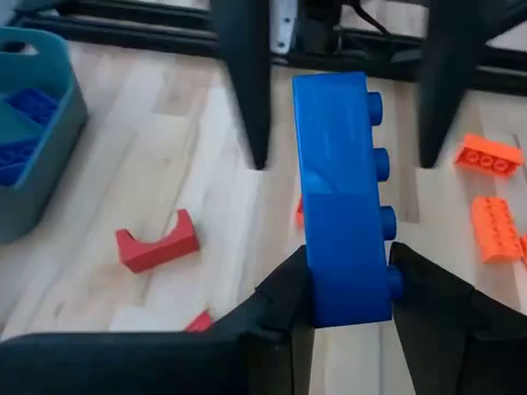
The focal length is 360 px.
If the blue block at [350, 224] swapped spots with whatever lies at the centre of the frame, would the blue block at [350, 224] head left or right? left
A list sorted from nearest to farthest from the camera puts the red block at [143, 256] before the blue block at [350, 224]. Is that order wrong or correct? wrong
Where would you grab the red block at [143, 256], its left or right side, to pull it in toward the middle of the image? right
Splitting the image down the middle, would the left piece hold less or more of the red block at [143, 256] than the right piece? more
